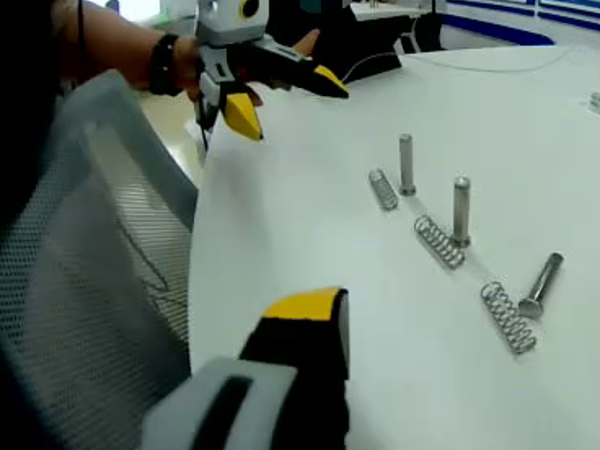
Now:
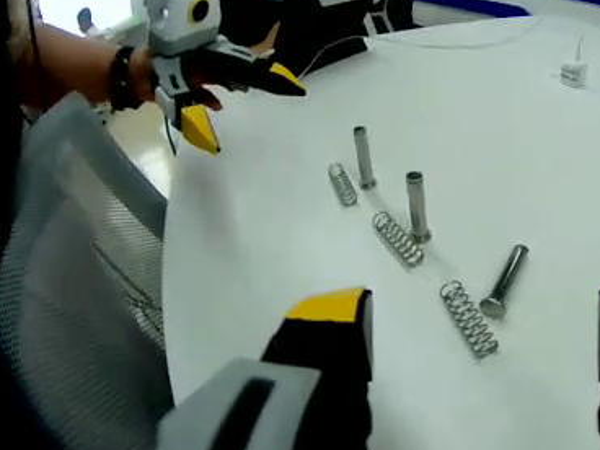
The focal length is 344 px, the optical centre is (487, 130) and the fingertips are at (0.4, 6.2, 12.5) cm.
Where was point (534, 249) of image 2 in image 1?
[567, 257]
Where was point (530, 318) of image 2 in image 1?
[564, 321]
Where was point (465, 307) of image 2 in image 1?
[505, 306]
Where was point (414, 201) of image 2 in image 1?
[459, 208]
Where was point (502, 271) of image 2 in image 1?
[539, 276]
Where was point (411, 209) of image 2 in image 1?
[455, 215]
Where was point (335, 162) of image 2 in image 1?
[375, 167]
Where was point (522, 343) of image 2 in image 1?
[556, 343]
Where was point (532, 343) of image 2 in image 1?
[565, 344]
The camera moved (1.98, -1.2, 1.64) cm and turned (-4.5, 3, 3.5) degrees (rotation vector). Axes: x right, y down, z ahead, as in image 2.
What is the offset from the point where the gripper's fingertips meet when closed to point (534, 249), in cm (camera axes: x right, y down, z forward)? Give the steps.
Match in image 1: (567, 257)
Lens distortion: too large to triangulate
Estimated depth ≈ 24.3 cm
Right of the camera ≈ 3.5 cm
Down from the camera ≈ 8.9 cm
Offset = (right, down, depth) − fingertips = (3.5, 8.9, 24.3) − (0.4, 6.2, 12.5) = (3.1, 2.7, 11.8) cm
Would the fingertips close on that exact spot? no
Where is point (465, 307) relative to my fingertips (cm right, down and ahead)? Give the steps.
Match in image 1: (505, 306)
Lens distortion: large, but it mostly cancels out here
With the camera's turn undone = (505, 306) rotated by (4.5, -3, -3.5) degrees = (496, 272)
Shift in y = 272 − 307 = -35 px
Pixels from centre = 272 − 130 = 142 px
Depth = (focal length × move down − pixels from centre × move ahead) / shift = (344 × (-1.2) − 142 × 1.64) / (-35) = (-412.8 − 232.88) / (-35) = -645.68 / (-35) = 18.4 cm
Right of the camera ≈ -1.3 cm
Down from the camera ≈ 10.4 cm
Offset = (right, down, depth) − fingertips = (-1.3, 10.4, 18.4) − (0.4, 6.2, 12.5) = (-1.7, 4.2, 5.9) cm
Would the fingertips close on that exact spot? no
